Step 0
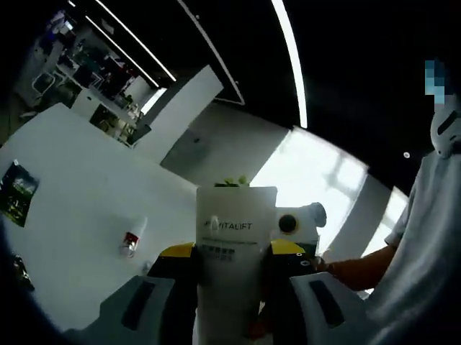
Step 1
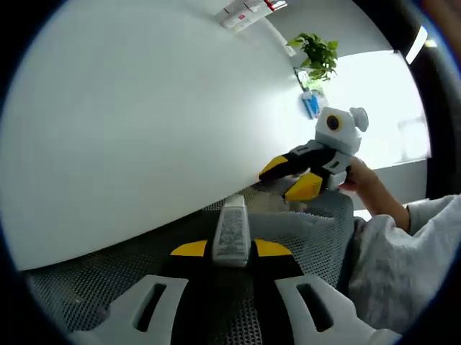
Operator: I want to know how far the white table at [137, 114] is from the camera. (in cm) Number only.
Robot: 11
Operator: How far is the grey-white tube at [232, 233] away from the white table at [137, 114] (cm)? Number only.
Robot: 13
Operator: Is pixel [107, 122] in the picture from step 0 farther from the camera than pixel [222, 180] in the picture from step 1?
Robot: yep
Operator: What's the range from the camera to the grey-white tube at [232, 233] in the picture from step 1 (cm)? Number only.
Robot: 11
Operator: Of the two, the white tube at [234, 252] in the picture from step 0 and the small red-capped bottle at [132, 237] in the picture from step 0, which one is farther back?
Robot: small red-capped bottle
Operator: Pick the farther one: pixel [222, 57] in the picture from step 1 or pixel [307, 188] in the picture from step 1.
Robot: pixel [222, 57] in the picture from step 1
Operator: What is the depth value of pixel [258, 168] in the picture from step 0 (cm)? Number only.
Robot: 275
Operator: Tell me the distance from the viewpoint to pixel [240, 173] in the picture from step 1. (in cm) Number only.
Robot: 21
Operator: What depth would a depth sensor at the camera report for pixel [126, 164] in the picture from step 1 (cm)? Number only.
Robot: 10
